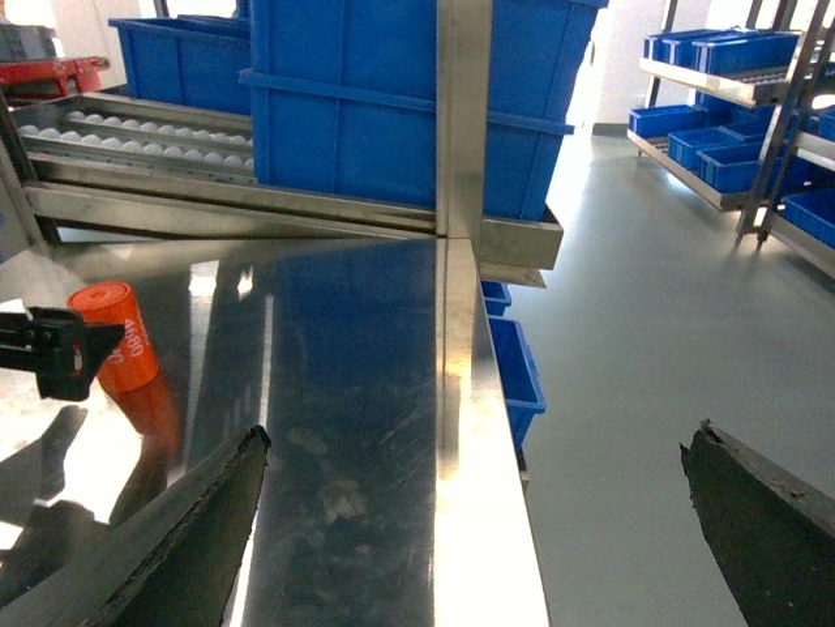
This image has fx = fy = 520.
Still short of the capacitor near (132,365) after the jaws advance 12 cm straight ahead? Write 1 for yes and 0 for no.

1

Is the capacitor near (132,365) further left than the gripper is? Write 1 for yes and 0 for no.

1

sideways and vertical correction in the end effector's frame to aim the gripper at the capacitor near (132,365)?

left by 26.0 cm, then down by 17.9 cm

